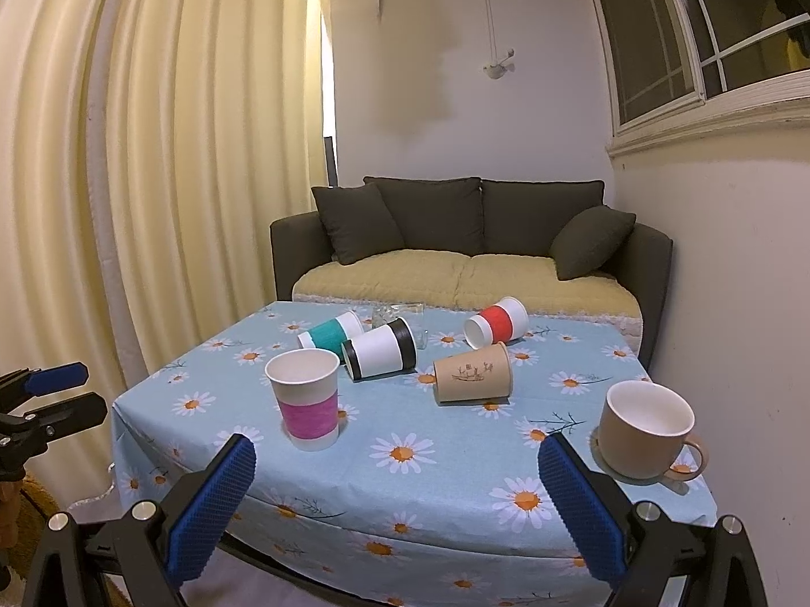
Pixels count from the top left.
1. Considering only the beige mug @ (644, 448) and the brown cup @ (472, 375), is the beige mug in the background or the foreground?
The foreground
2. If the image were mirrored left-to-right, which side would the brown cup @ (472, 375) be on relative to the beige mug, left or right?
Right
3. If a loop walks image rows from top to bottom, which of the teal-banded cup @ (329, 334) or the beige mug does it hit last?
The beige mug
4. In top-left-origin pixel coordinates, is the y of the beige mug minus the y of the teal-banded cup @ (329, 334) positive or negative?
Positive
5. For a time-of-flight sensor at the lens, would the beige mug or the teal-banded cup @ (329, 334) return its echo later? Answer the teal-banded cup @ (329, 334) or the beige mug.
The teal-banded cup
6. Nudge the beige mug a little leftward in the picture: are the teal-banded cup @ (329, 334) and the beige mug then further apart or closer together?
Closer together
